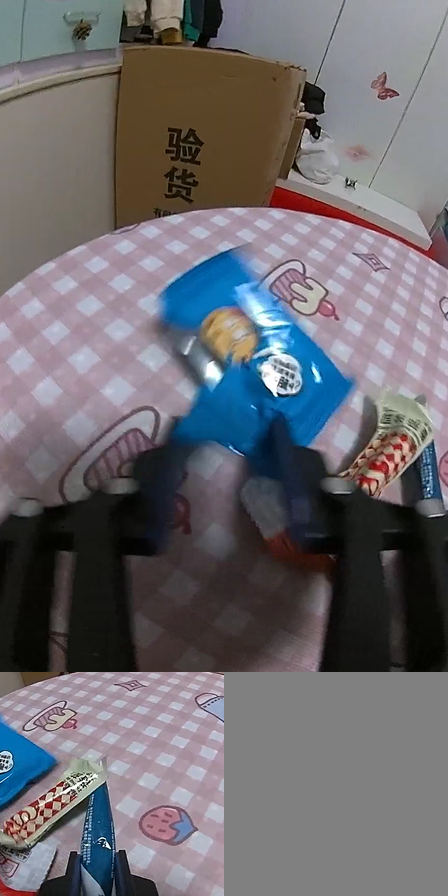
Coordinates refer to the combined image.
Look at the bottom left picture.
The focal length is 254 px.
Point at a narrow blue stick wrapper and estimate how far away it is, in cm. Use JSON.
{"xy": [98, 822], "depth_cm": 13.2}
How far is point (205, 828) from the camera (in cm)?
13.7
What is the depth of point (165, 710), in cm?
21.7
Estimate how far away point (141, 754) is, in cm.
18.3
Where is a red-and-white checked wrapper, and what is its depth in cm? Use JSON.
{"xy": [50, 801], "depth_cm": 14.2}
